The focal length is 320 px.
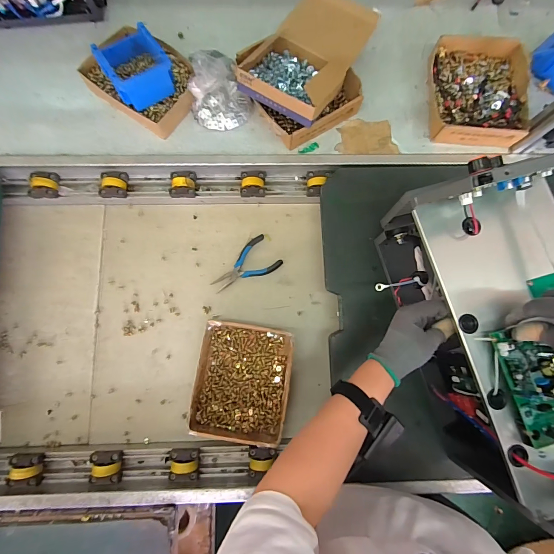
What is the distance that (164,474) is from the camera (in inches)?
23.89

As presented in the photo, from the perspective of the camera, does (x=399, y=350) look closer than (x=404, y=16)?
Yes

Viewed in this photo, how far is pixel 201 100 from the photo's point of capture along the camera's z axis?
25.40 inches

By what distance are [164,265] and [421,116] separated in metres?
0.656

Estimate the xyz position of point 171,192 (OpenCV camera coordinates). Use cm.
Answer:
(-22.8, -18.3, 68.7)

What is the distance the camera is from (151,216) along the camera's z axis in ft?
2.378

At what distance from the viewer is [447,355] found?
59.7 centimetres

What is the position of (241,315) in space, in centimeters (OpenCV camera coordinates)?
(-7.7, 8.4, 69.0)

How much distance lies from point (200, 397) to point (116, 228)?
16.32 inches

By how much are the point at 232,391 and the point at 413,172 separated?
1.841ft

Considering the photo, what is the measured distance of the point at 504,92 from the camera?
0.684 m

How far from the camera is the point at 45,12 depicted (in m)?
0.687

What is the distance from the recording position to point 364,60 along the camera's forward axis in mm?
722

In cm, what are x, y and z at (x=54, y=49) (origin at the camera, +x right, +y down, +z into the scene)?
(-50.0, -51.2, 71.6)

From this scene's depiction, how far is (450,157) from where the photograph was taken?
2.202 ft

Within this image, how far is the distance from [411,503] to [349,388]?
0.151 m

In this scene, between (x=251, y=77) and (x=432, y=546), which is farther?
(x=251, y=77)

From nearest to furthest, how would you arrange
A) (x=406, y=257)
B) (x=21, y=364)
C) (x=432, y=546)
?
(x=432, y=546), (x=406, y=257), (x=21, y=364)

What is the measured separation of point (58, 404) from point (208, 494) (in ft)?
1.185

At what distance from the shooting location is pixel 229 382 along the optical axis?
25.86 inches

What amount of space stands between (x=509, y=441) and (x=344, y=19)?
0.782 metres

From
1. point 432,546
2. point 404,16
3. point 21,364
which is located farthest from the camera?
point 404,16
